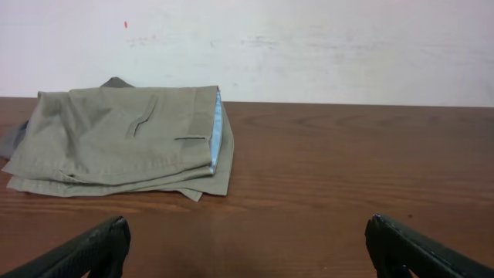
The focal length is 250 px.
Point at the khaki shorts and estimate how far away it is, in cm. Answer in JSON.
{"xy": [124, 143], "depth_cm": 33.8}
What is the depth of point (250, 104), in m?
0.601
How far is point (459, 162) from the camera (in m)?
0.447
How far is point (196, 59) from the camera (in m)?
0.545
